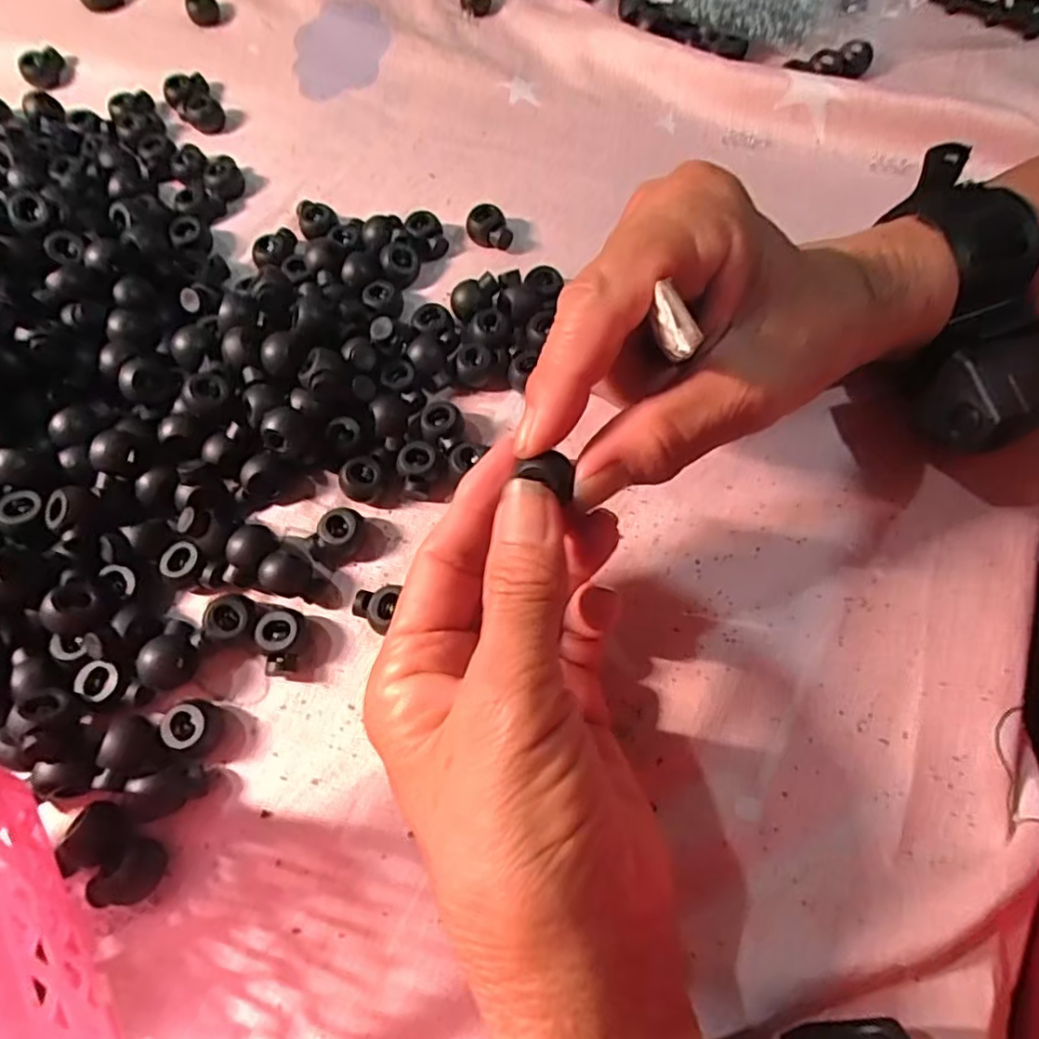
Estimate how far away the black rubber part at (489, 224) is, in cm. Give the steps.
Edge pixels: (466, 233), (513, 233)
Real size ≈ 2.1 cm
Size in pixels = 513 − 466 = 47 px
Focal length ≈ 640 px
Depth = focal length × real size ÷ size in pixels = 640 × 2.1 ÷ 47 = 28.6 cm
